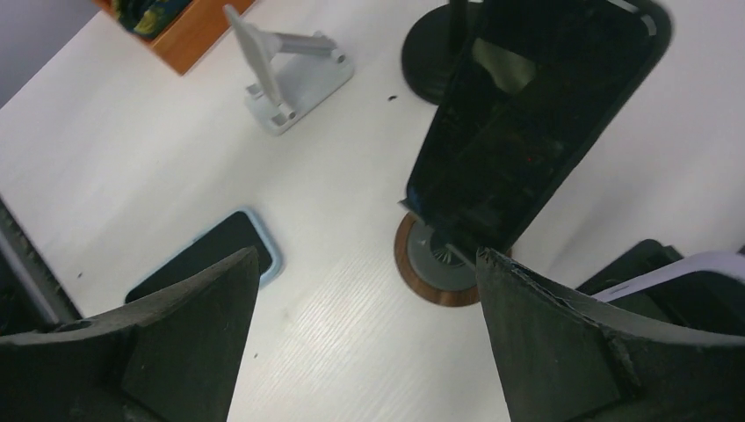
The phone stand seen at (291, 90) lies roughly 29.7cm from the fingertips.
